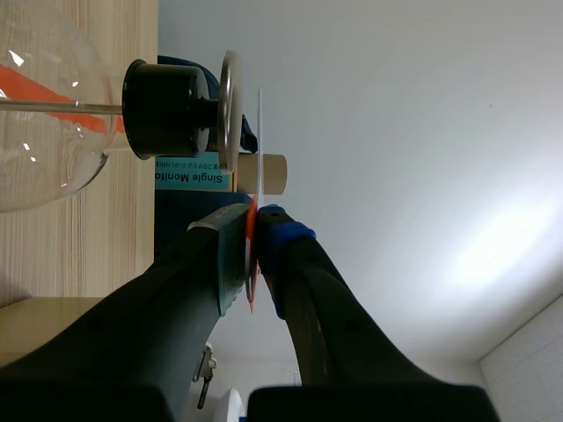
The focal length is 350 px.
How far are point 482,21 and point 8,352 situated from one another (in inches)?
43.35

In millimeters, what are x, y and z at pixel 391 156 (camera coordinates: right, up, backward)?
(345, 176, -1142)

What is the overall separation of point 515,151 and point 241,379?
6.866ft

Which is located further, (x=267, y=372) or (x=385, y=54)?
(x=267, y=372)

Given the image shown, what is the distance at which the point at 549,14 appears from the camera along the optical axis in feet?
2.828

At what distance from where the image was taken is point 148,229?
476 millimetres

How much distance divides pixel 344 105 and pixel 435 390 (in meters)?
1.045

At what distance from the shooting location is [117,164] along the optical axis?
38.3 centimetres

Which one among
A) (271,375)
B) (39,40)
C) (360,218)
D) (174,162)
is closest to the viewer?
(39,40)

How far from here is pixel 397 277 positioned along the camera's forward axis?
1623mm

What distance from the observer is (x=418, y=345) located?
2153 mm

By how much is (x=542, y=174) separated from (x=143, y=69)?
1.418 metres

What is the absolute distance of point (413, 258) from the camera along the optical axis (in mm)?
1520

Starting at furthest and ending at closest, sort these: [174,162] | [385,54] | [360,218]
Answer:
[360,218] → [385,54] → [174,162]

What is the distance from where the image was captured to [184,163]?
574 millimetres

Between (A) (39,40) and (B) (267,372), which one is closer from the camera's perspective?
(A) (39,40)

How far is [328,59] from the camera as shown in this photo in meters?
0.935

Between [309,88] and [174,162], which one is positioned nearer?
[174,162]

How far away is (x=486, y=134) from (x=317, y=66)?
59.2 centimetres

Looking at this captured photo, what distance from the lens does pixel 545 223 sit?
135.0 cm

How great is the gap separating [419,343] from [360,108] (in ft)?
5.534

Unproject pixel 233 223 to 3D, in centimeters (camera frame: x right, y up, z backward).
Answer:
(-1.7, -0.5, -10.9)

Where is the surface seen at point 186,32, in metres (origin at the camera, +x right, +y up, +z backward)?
(-0.259, 0.459, -0.883)
